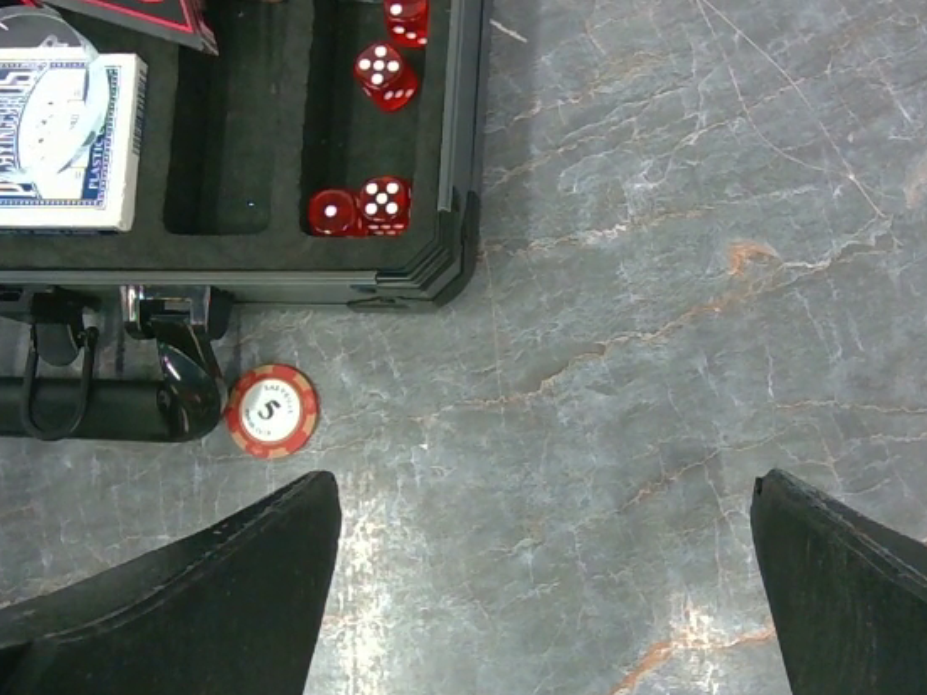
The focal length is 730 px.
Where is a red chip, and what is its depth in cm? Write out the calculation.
Position in the image: (275, 408)
Endpoints: (226, 412), (318, 412)
Span in pixels = 318 - 226 = 92 px
Real span ~ 4.0 cm
Depth = focal length * real span / span in pixels = 730 * 4.0 / 92 = 31.7 cm
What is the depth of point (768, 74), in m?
0.303
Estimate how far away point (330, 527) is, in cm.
14.5
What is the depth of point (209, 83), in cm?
28.2
